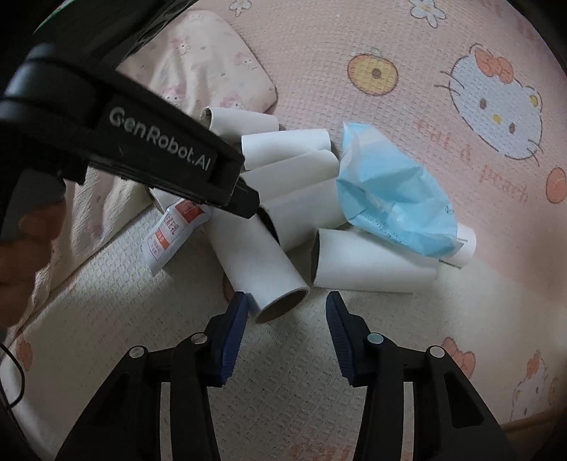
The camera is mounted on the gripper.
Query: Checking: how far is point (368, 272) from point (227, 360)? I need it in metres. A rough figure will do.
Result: 0.11 m.
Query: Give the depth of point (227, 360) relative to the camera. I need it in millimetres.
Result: 76 mm.
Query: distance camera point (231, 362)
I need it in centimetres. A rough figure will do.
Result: 8 cm.
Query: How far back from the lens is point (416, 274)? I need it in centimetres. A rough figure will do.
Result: 14 cm.
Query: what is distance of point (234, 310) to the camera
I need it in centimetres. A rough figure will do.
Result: 10 cm.
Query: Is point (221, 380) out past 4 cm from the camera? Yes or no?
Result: Yes.
